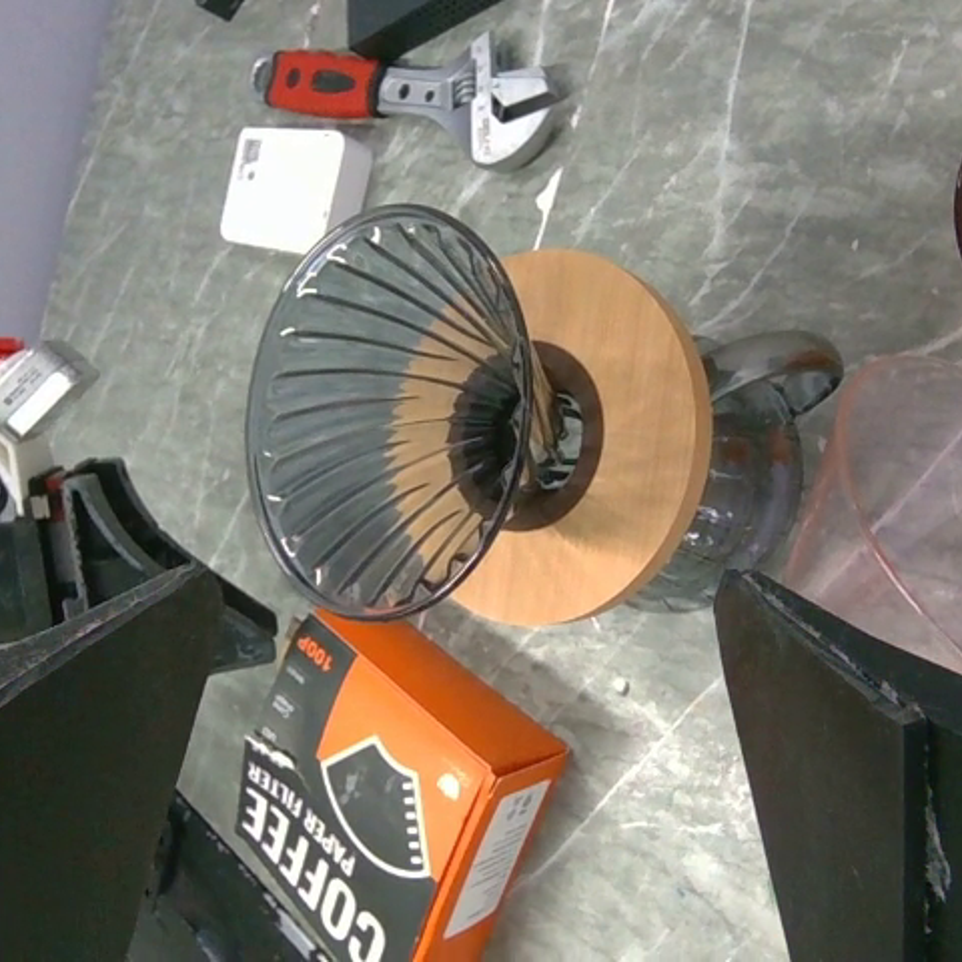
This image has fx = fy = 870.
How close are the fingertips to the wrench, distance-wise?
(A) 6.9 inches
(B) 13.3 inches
(B) 13.3 inches
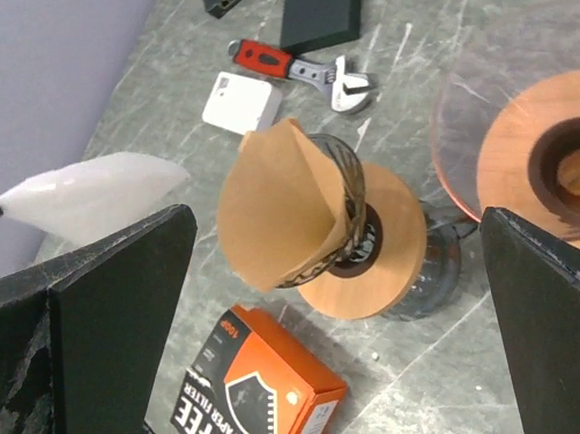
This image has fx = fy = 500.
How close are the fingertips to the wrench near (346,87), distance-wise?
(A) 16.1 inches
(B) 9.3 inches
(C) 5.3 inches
(A) 16.1 inches
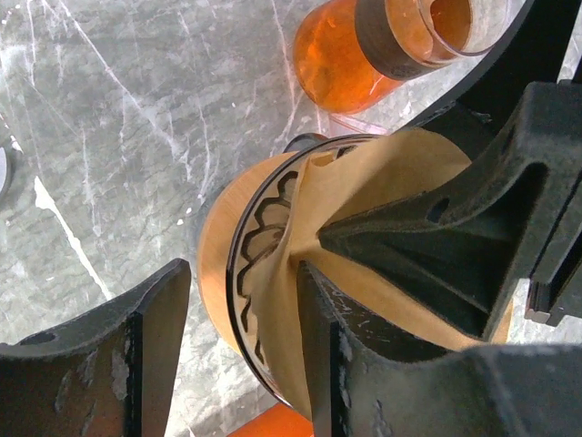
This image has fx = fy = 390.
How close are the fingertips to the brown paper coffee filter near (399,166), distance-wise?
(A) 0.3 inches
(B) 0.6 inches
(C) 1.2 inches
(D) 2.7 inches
(D) 2.7 inches
